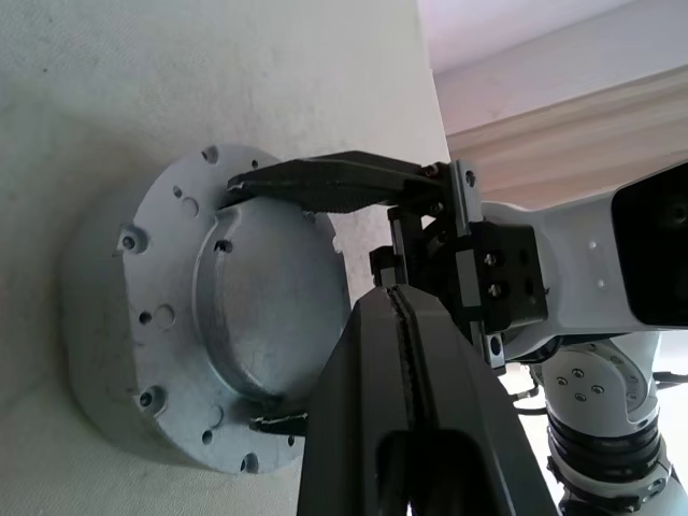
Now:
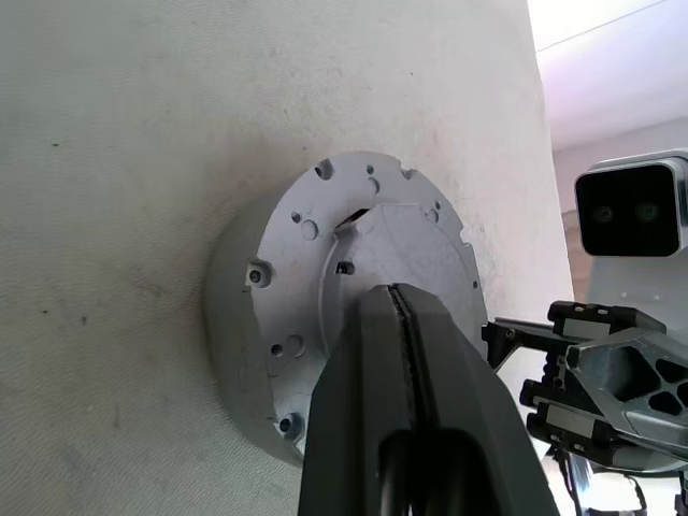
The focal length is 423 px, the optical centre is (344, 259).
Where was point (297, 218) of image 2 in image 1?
moved
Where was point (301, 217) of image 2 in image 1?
moved
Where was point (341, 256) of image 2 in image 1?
moved
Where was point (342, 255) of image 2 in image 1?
moved
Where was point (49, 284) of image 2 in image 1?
out of view
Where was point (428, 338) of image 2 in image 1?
on the gripper
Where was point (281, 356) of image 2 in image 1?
moved
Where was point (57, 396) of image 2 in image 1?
out of view
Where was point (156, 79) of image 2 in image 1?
out of view
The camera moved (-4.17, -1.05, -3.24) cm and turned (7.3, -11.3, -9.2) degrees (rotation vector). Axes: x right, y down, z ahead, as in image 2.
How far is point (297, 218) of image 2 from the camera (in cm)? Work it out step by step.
In image 1: it moved, so can't triangulate
Depth by eye ≈ 10.4 cm
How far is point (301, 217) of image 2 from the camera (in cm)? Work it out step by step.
In image 1: it moved, so can't triangulate
Depth by eye ≈ 10.4 cm
